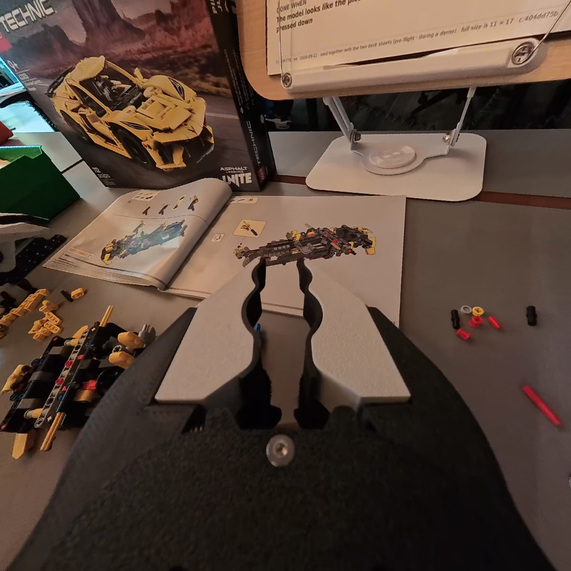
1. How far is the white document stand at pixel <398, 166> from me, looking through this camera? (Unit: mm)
Estimated at 335 mm.
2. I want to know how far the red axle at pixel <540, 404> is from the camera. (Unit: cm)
About 15.5 cm.
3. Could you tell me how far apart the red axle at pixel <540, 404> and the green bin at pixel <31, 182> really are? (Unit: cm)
Roughly 74.4 cm in a straight line.
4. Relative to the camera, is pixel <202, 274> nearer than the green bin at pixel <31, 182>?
yes
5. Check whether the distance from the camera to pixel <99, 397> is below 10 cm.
no
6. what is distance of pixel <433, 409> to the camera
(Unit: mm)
Somewhere near 61 mm.
